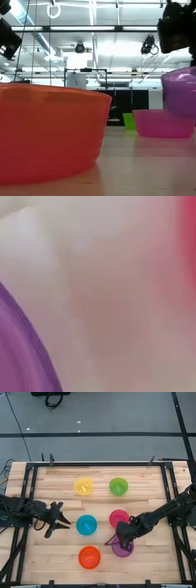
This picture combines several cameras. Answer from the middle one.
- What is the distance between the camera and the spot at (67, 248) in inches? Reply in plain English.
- 6.0 inches.
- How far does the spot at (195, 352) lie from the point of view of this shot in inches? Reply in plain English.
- That's 6.2 inches.
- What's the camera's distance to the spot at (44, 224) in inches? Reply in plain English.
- I'd estimate 6.0 inches.
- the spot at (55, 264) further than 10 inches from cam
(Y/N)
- N
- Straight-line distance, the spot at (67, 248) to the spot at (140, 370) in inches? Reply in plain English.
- 2.1 inches or so.
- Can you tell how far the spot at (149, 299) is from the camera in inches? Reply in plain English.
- It's 6.1 inches away.
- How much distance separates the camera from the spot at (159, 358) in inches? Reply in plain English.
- Roughly 6.2 inches.
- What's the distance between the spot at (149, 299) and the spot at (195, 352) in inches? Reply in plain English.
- ~1.0 inches
